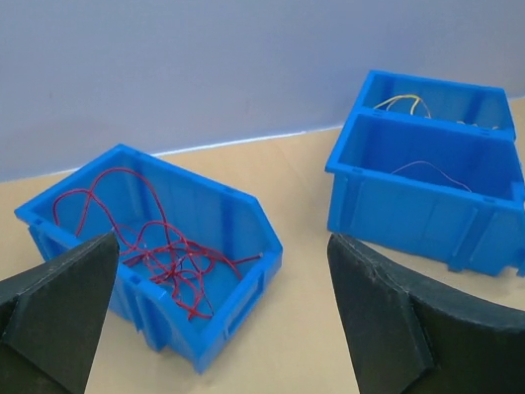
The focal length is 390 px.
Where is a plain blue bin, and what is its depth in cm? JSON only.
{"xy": [467, 106], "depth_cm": 61.1}
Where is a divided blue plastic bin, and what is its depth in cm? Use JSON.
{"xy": [427, 187], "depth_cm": 40.9}
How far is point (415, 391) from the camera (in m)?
0.080
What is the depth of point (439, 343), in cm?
7.1
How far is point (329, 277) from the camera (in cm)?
46.1
